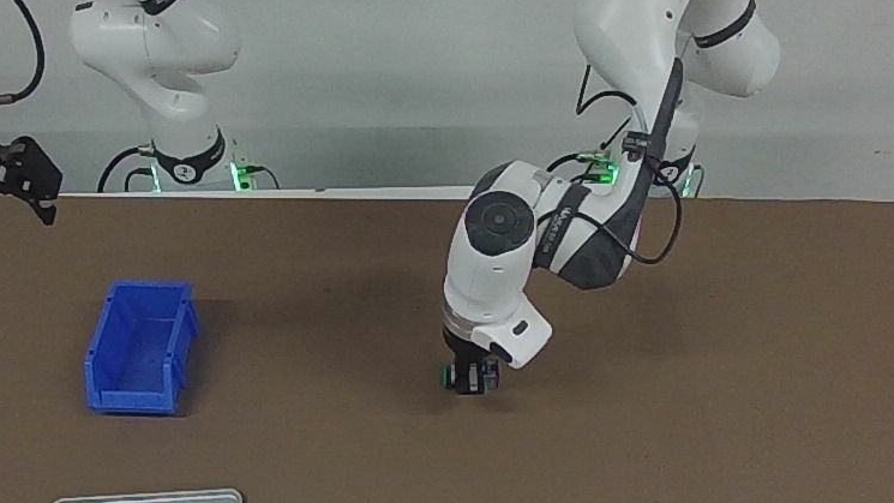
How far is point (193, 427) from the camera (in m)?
0.988
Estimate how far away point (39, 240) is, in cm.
117.4
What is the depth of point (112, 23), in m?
1.075
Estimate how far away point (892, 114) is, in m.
1.911
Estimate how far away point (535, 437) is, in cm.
98.9
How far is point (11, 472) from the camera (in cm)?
94.3
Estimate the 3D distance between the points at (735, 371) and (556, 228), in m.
0.439
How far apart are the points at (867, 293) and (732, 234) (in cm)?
21.7
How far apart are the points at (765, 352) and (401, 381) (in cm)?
52.9
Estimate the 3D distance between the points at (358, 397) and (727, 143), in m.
1.437
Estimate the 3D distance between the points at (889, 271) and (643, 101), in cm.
67.3
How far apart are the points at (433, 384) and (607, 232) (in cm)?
36.6
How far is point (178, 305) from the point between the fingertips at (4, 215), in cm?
31.7
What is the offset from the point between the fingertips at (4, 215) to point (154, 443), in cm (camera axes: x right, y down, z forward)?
6.4, 25.9, 23.5
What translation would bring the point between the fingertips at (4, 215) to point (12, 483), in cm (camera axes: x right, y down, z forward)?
-10.3, 30.5, 20.2
